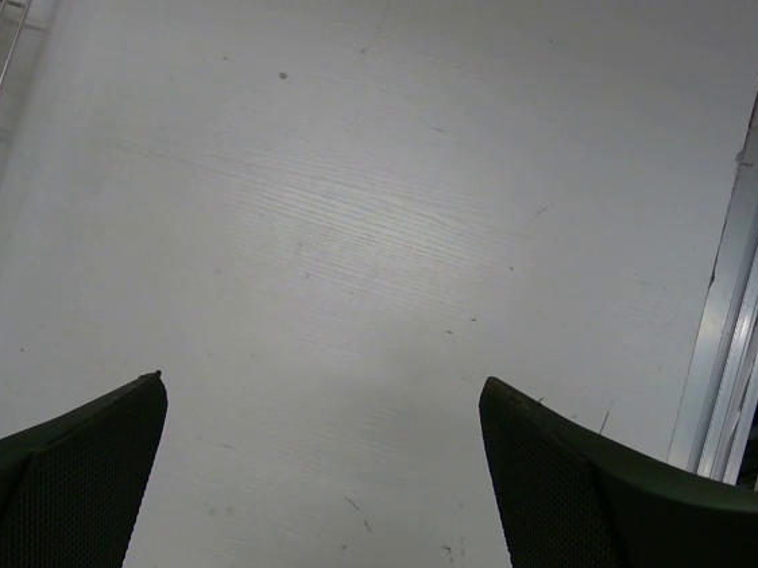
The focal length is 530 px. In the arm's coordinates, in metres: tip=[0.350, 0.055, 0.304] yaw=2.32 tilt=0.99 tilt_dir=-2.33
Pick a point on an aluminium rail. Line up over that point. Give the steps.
Aluminium rail: pixel (727, 294)
Going straight down, the gripper lands at: (366, 382)
Offset right in the picture ≈ 0.290 m
Offset up in the picture ≈ 0.071 m
Picture right, in the arm's axes = (cos(yaw), sin(yaw)) = (cos(2.32), sin(2.32)) = (-0.681, 0.732)
Picture up, in the arm's axes = (-sin(yaw), cos(yaw)) = (-0.732, -0.681)
Move = offset right · picture right + offset up · picture up = 0.290 · (-0.681, 0.732) + 0.071 · (-0.732, -0.681) = (-0.249, 0.164) m
Goal = tip + move = (0.350, 0.055) + (-0.249, 0.164) = (0.101, 0.219) m
Length of the move = √((-0.249)² + 0.164²) = 0.298 m
Lined up already (within 0.02 m)? 0.298 ≥ 0.02, so no
